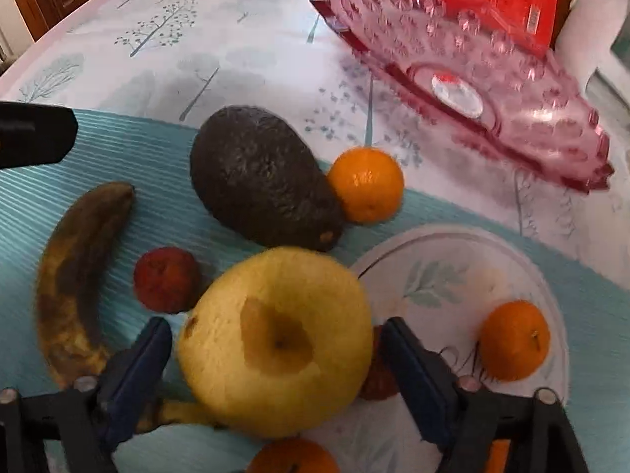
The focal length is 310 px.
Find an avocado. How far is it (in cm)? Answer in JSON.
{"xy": [256, 178], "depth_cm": 12.3}
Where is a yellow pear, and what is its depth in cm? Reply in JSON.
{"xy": [276, 342], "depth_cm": 8.9}
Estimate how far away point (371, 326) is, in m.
0.097
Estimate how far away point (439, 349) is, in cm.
13.9
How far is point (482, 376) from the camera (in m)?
0.132
